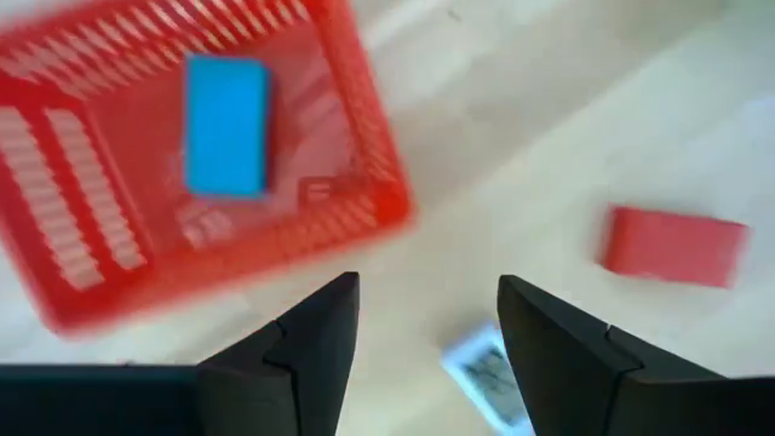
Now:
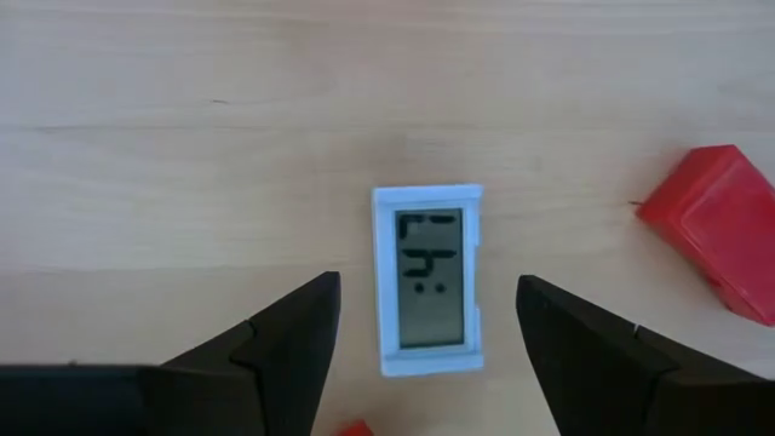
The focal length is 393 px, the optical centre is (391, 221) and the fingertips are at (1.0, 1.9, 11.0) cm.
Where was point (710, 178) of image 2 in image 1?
[636, 223]
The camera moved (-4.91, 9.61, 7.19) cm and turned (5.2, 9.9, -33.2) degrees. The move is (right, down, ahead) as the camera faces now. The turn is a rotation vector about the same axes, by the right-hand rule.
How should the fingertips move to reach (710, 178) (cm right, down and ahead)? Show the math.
In image 1: (636, 223)
Lens distortion: small
Without the rotation = (636, 223) rotated by (-5.2, -9.9, 33.2) degrees = (510, 363)
Disparity in x = 510 - 710 = -200 px
Pixels from centre = 510 - 391 = 119 px
Depth = (focal length × move right - pixels from centre × move ahead) / disparity = (393 × (-4.91) - 119 × 7.19) / (-200) = (-1929.63 - 855.61) / (-200) = -2785.24 / (-200) = 13.9 cm
Right of the camera = (x - centre x) × depth / focal length = (710 - 391) × 13.9 / 393 = 11.3 cm
Down from the camera = (y - centre y) × depth / focal length = (178 - 221) × 13.9 / 393 = -1.5 cm
From the fingertips = (right, down, depth) - fingertips = (11.3, -1.5, 13.9) - (1.0, 1.9, 11.0) = (10.3, -3.4, 2.9) cm
Would closing now pinch that exact spot? no
